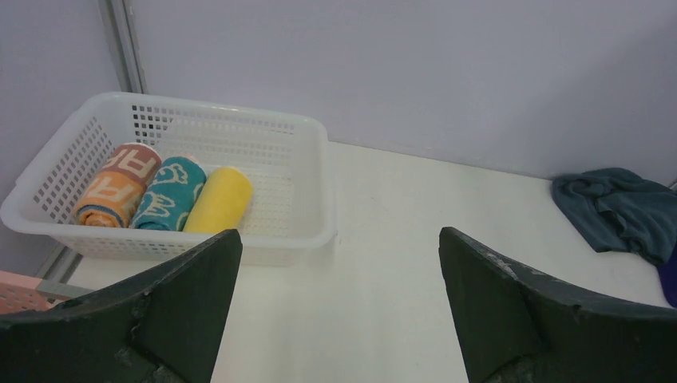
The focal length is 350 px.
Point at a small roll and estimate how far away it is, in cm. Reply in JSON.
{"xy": [219, 207], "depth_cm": 45.4}
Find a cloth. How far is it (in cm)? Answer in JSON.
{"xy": [168, 201], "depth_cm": 43.7}
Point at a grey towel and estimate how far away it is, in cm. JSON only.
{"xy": [619, 207], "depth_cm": 73.1}
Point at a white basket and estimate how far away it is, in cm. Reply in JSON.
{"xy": [269, 143], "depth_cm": 58.9}
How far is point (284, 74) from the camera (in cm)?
61.3
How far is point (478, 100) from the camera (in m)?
0.65
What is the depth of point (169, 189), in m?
0.45
